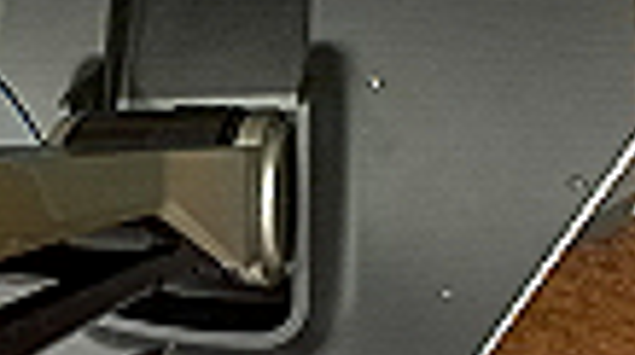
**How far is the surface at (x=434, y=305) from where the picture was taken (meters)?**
Estimated at 0.372 m.

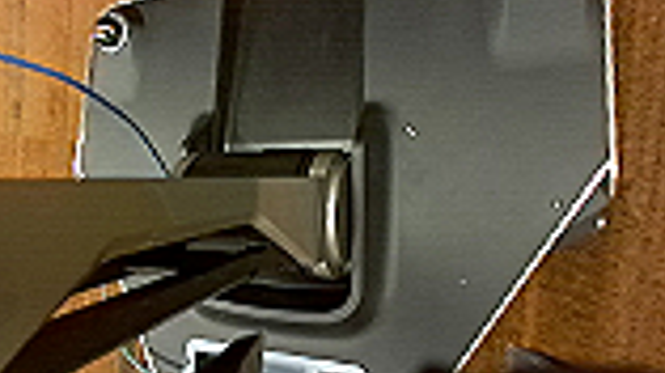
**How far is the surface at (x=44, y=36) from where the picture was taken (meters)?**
Estimated at 0.996 m.

